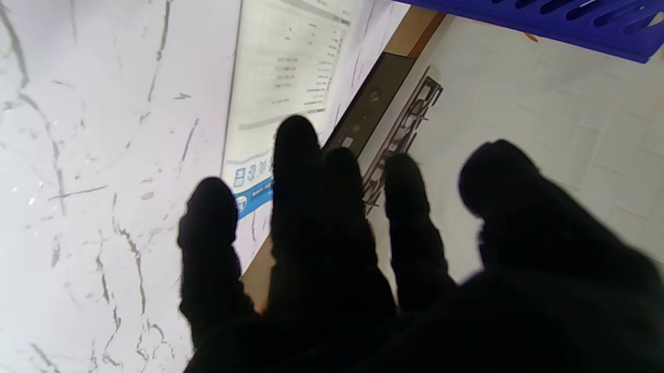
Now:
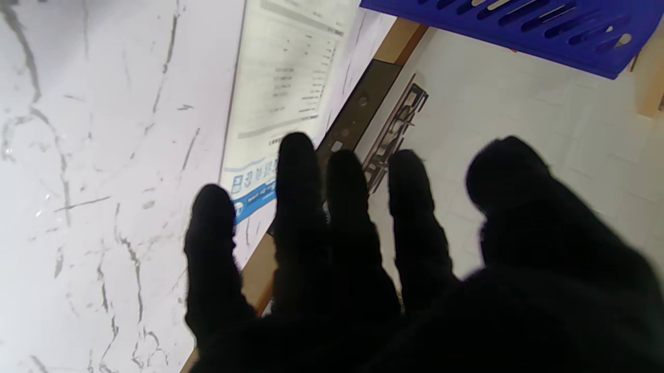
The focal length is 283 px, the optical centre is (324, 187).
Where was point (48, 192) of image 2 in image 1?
[41, 180]
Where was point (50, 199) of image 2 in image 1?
[43, 187]
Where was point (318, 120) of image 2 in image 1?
[325, 114]
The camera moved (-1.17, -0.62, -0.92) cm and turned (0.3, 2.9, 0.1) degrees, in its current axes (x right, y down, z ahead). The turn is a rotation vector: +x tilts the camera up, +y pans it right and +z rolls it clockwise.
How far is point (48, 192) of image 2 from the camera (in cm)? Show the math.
In image 1: (41, 180)
Lens distortion: small
With the camera's turn undone = (41, 180) rotated by (-0.3, -2.9, -0.1) degrees = (11, 182)
Parallax in x = 11 - 48 = -37 px
Pixels from centre = 11 - 324 = -313 px
Depth = (focal length * move right - pixels from centre * move ahead) / parallax = (283 * (-1.17) - (-313) * (-0.92)) / (-37) = (-331.11 - 287.96) / (-37) = -619.07 / (-37) = 16.7 cm
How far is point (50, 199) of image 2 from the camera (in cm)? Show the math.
In image 1: (43, 187)
Lens distortion: small
With the camera's turn undone = (43, 187) rotated by (-0.3, -2.9, -0.1) degrees = (13, 189)
Parallax in x = 13 - 50 = -37 px
Pixels from centre = 13 - 324 = -311 px
Depth = (focal length * move right - pixels from centre * move ahead) / parallax = (283 * (-1.17) - (-311) * (-0.92)) / (-37) = (-331.11 - 286.12) / (-37) = -617.23 / (-37) = 16.7 cm
